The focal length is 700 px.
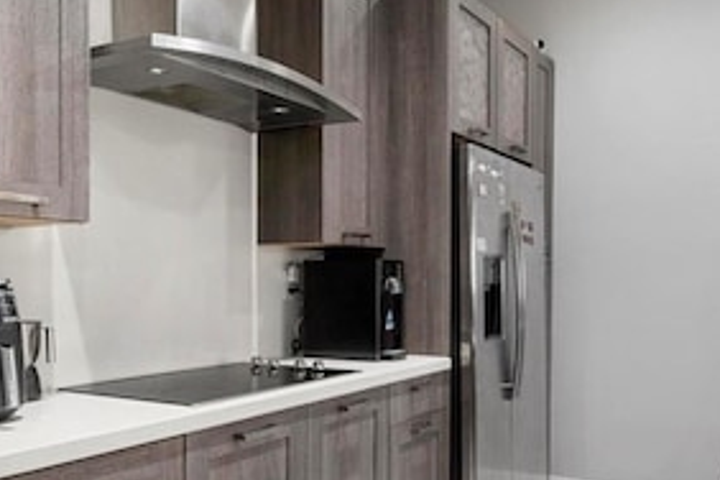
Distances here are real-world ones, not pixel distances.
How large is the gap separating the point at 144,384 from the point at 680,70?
296 centimetres

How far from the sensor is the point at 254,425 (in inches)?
73.0

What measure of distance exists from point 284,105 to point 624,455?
258 cm

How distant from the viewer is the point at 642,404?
3.54 m

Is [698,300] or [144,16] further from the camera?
[698,300]

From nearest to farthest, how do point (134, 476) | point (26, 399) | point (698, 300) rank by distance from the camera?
point (134, 476), point (26, 399), point (698, 300)

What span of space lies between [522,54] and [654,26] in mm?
744

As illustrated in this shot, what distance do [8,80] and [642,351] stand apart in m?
3.09

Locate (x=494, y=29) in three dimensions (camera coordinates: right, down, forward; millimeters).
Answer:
(637, -977, 3230)

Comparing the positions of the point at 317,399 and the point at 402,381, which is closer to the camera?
the point at 317,399

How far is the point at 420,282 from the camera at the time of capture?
286 centimetres

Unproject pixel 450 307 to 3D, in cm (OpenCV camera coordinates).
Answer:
(38, 28, 282)

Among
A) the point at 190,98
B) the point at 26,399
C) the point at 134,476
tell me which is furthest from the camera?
the point at 190,98

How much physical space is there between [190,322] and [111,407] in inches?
27.5

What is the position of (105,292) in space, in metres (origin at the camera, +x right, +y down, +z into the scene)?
(-0.75, 0.16, 2.20)

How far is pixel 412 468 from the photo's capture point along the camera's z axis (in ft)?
8.42

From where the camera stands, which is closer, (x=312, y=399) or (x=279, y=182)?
(x=312, y=399)

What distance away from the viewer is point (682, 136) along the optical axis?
11.4 ft

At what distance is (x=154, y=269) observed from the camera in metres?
2.34

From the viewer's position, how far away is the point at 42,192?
1.74 m

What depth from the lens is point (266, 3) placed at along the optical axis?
8.93ft

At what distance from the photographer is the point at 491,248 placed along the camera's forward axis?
9.73 ft

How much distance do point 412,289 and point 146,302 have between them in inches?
41.6
